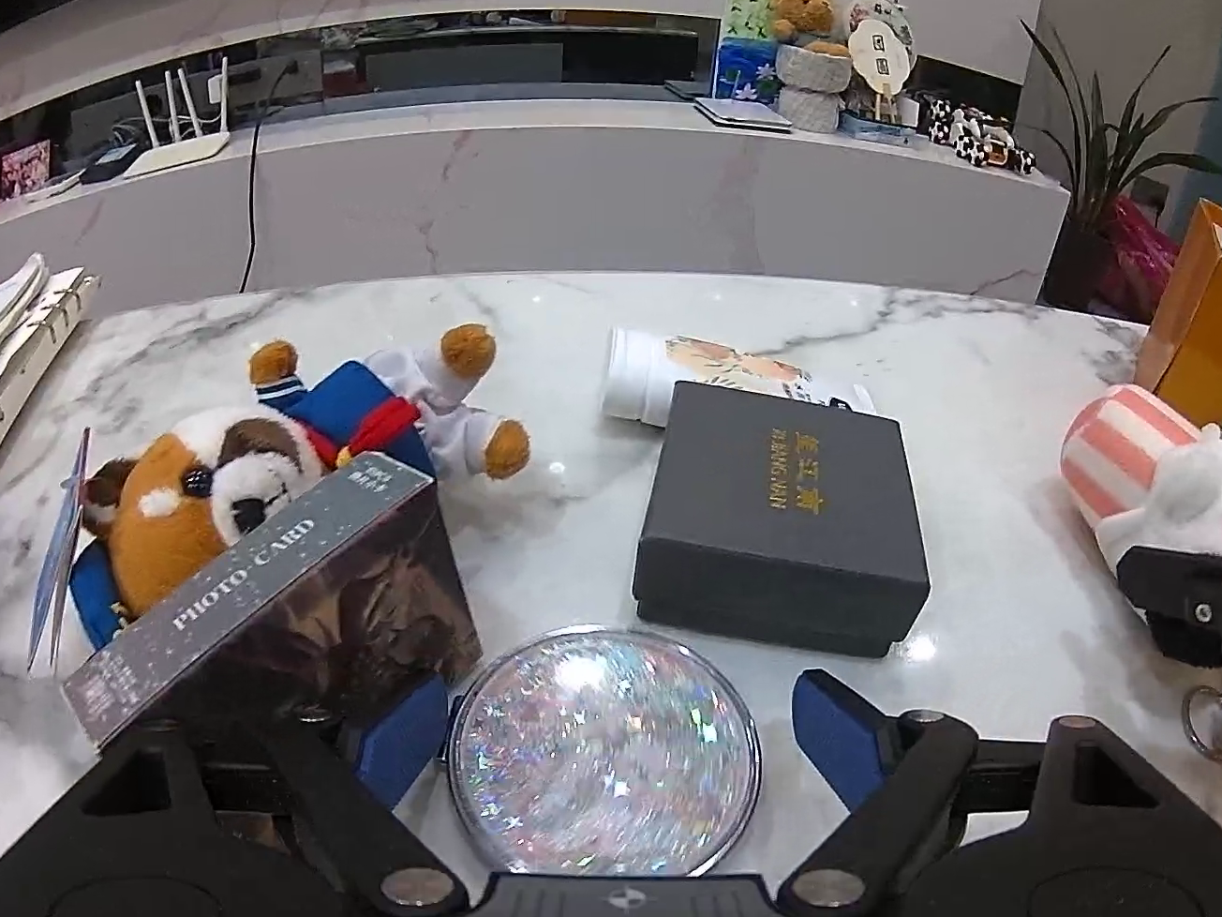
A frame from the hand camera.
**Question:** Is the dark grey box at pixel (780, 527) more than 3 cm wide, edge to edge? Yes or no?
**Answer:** yes

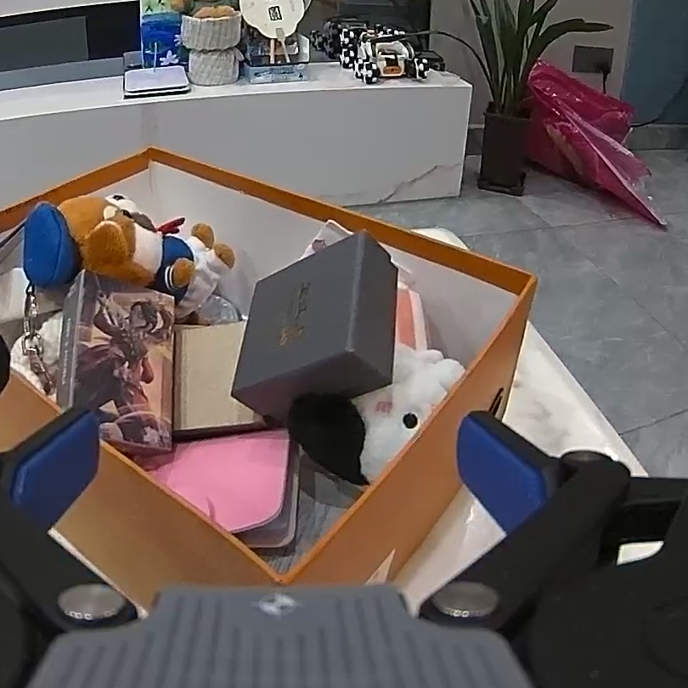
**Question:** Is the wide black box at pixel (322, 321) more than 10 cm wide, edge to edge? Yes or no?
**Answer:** no

